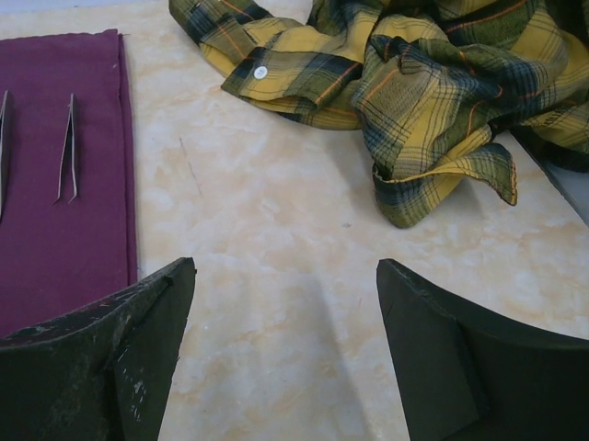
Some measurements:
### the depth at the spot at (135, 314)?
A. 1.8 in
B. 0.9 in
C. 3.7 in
C

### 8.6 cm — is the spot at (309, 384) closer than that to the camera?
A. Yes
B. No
B

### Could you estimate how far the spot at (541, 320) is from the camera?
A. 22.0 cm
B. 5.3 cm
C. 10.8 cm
A

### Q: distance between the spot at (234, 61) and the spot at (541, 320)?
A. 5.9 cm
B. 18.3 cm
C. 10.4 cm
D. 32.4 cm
D

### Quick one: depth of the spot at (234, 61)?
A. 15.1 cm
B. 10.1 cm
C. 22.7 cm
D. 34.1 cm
D

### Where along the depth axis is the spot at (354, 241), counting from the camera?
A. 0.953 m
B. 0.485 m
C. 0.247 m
C

